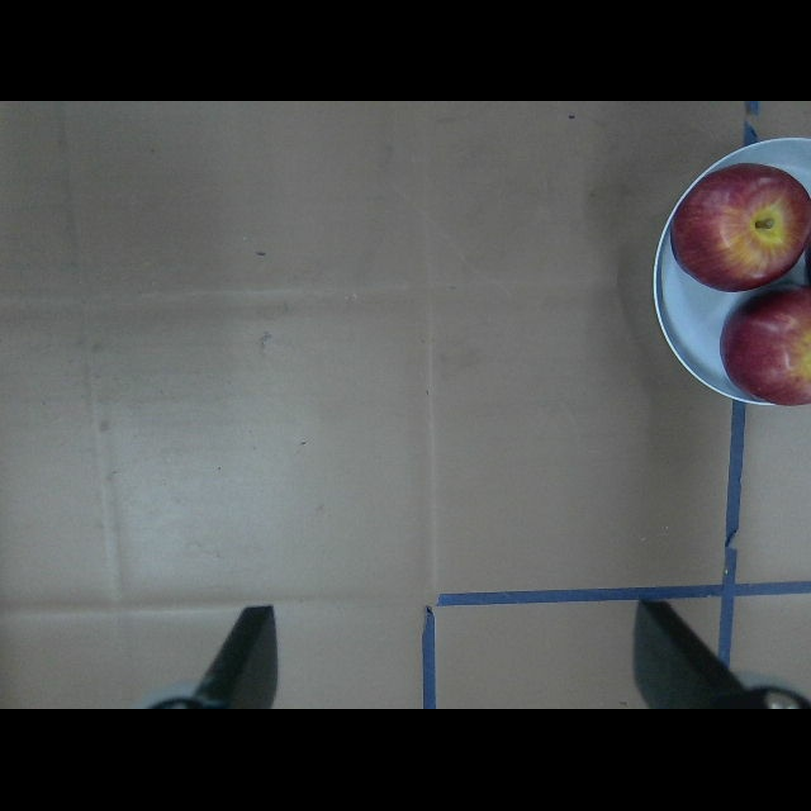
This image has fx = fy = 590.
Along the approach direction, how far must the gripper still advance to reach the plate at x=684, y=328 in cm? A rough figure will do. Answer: 27 centimetres
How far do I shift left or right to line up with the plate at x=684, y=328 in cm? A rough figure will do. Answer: Right by 18 centimetres
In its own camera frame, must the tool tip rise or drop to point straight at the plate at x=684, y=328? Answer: Up
